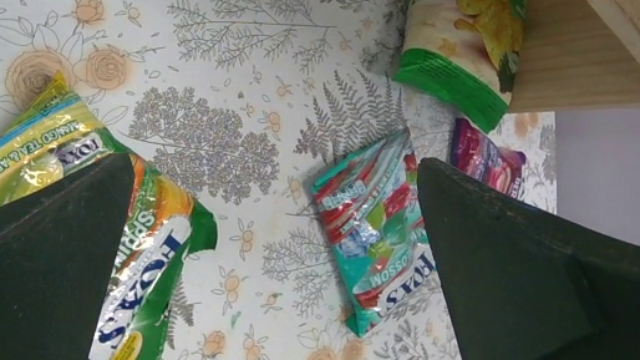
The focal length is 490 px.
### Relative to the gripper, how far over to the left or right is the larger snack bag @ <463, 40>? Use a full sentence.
With respect to the gripper tips, the lateral displacement of the larger snack bag @ <463, 40> is 0.176 m right.

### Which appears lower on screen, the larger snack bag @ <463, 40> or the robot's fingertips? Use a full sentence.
The robot's fingertips are lower in the image.

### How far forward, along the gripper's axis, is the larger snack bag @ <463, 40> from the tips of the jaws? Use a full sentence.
The forward distance from the fingertips along the approach axis to the larger snack bag @ <463, 40> is 0.263 m.

